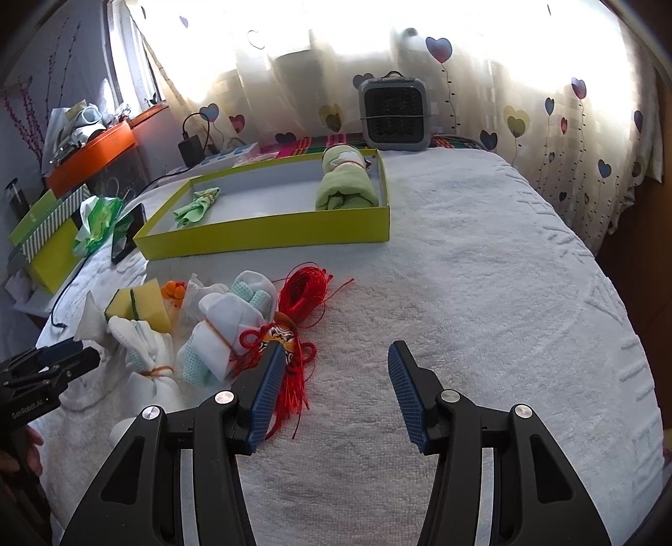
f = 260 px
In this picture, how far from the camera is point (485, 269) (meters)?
0.176 meters

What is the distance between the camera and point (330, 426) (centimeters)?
11.9 centimeters

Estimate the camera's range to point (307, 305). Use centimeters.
15.7 centimeters

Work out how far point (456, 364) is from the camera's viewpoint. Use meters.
0.130 meters

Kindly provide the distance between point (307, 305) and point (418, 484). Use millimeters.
120 millimeters

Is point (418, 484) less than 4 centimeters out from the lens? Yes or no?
no

